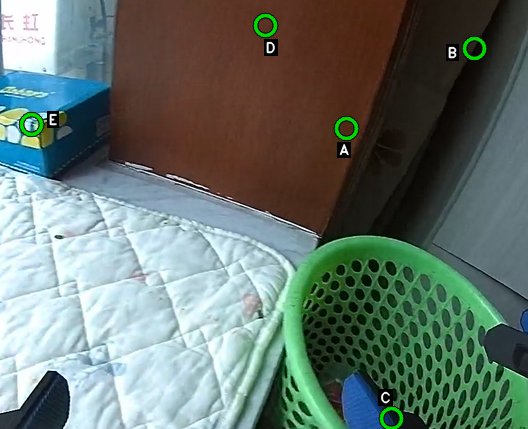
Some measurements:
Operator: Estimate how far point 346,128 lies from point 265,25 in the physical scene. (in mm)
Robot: The direct distance between point 265,25 and point 346,128 works out to 130 mm.
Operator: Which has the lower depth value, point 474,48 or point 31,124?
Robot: Checking point 474,48 against point 31,124, the one with less depth is point 31,124.
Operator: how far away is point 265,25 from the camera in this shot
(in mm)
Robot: From the lens, point 265,25 is about 348 mm away.
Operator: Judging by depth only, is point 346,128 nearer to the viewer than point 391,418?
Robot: no
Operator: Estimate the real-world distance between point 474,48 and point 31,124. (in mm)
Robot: The actual distance between point 474,48 and point 31,124 is close to 679 mm.
